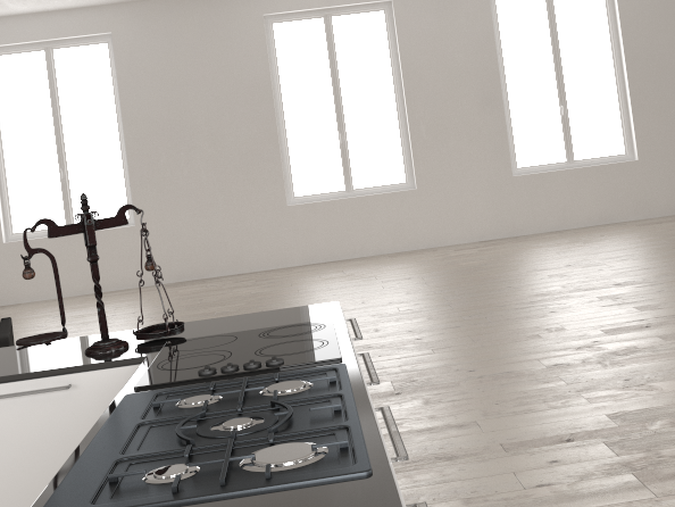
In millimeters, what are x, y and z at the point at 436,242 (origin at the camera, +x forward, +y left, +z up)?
(13807, -1364, 154)

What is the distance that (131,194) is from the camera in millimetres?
13718

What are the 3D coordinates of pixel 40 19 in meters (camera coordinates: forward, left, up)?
(13.32, 3.99, 3.13)

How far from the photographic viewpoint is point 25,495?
116 inches

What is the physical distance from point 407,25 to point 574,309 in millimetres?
6849

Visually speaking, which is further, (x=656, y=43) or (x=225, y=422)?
(x=656, y=43)

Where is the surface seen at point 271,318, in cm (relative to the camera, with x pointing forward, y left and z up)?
(332, 22, -21)

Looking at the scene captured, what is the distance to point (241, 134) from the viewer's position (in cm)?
1356

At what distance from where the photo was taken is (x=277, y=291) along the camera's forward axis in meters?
11.3

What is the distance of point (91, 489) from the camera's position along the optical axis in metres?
1.71

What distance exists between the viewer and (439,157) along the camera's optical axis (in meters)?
13.7

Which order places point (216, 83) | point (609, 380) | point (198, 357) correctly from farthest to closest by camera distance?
point (216, 83), point (609, 380), point (198, 357)

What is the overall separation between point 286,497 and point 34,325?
33.1 feet

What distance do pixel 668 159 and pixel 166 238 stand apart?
276 inches

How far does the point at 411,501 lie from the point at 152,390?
1.93 m

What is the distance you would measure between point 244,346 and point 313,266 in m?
10.6

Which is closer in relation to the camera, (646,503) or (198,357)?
(198,357)

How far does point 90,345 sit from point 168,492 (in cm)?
173

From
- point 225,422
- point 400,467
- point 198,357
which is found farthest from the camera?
point 400,467

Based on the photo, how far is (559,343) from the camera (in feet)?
21.6

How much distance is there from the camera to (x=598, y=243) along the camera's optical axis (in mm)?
11719

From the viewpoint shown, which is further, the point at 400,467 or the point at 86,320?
the point at 86,320

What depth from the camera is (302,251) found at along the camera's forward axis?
13.7m
